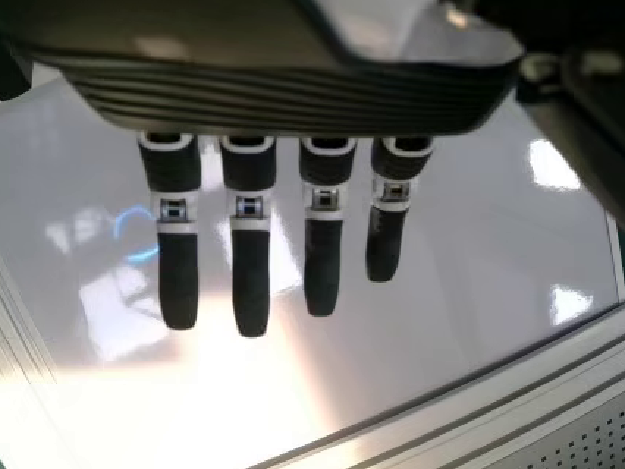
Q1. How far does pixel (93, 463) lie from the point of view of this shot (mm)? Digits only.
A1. 507

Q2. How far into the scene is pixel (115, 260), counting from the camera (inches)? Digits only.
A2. 18.3

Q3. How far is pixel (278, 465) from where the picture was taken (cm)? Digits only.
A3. 54.0

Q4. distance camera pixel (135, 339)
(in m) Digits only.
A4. 0.485

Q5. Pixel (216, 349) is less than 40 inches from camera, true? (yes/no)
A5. yes

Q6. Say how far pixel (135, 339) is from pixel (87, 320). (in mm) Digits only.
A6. 46

